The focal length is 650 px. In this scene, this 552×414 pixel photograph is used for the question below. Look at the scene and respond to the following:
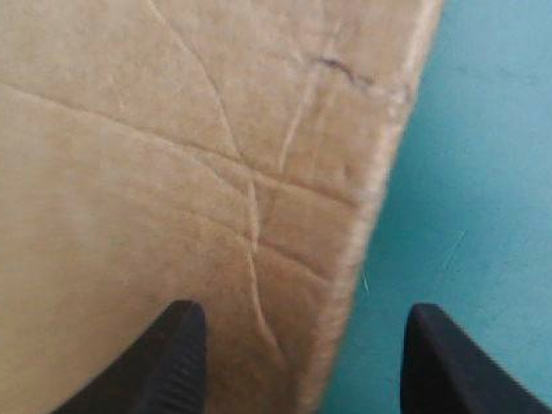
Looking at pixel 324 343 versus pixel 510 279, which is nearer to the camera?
pixel 324 343

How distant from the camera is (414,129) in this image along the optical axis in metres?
0.21

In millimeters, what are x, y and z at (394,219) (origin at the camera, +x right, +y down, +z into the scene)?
(39, 4, 212)

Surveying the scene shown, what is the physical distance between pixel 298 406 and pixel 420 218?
97 mm

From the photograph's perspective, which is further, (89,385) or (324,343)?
(324,343)

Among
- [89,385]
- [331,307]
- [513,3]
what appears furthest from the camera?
[513,3]

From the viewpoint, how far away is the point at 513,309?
208 mm

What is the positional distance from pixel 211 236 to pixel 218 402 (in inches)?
1.41

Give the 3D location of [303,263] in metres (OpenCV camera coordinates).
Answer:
(0.005, 0.011, 0.128)

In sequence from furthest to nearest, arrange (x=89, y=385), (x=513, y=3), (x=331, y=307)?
(x=513, y=3) → (x=331, y=307) → (x=89, y=385)

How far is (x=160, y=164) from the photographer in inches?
5.50

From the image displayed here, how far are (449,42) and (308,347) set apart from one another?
119 mm

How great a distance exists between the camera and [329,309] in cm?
12.6

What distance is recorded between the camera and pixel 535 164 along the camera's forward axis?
201 mm

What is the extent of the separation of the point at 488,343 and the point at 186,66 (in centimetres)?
13.7

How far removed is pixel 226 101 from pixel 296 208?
1.06 inches

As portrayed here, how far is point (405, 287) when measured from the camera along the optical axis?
21.4 cm

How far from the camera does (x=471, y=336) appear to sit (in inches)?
8.33

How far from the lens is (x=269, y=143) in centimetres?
13.0

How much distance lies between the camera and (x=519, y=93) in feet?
0.66

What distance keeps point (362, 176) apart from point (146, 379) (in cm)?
5.5

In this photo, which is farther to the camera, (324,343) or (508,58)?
(508,58)

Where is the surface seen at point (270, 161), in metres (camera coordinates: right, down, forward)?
(-0.001, -0.009, 0.130)
